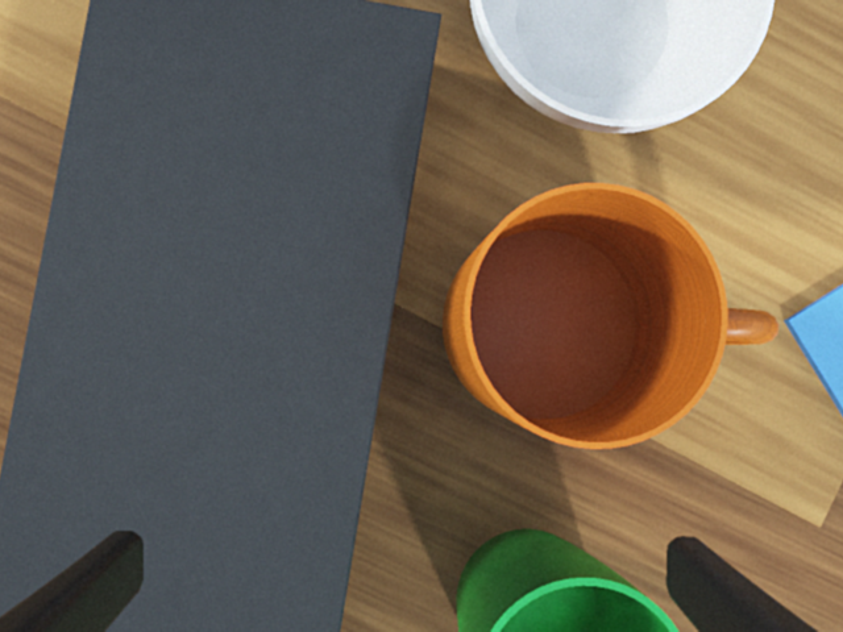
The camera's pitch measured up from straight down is 5 degrees.
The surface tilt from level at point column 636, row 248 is 89 degrees.
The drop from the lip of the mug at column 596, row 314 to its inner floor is 70 millimetres.
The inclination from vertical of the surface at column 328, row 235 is 90 degrees.
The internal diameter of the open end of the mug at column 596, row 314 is 71 millimetres.
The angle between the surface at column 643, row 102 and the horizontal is 46 degrees.
